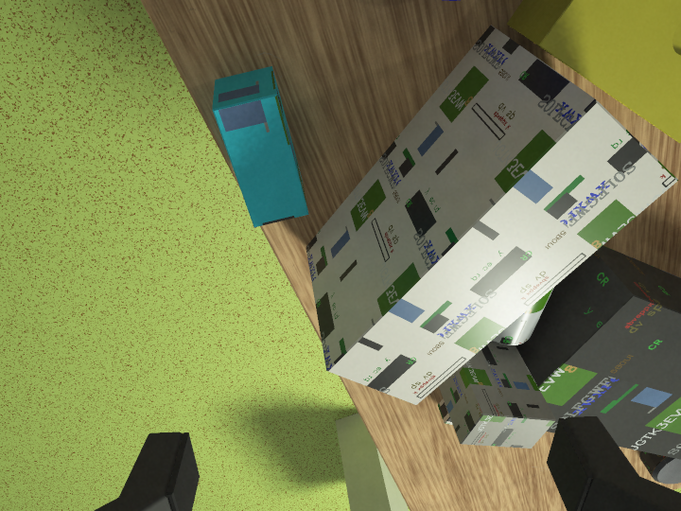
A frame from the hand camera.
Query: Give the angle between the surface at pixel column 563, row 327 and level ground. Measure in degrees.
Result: 90
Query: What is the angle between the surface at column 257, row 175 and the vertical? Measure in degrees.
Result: 90
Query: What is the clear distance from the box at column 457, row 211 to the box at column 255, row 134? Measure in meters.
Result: 0.036
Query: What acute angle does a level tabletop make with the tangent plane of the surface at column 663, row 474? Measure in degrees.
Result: 1
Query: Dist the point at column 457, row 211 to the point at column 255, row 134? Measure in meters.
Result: 0.116
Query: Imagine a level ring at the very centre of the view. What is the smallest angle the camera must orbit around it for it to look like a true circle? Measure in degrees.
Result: 39
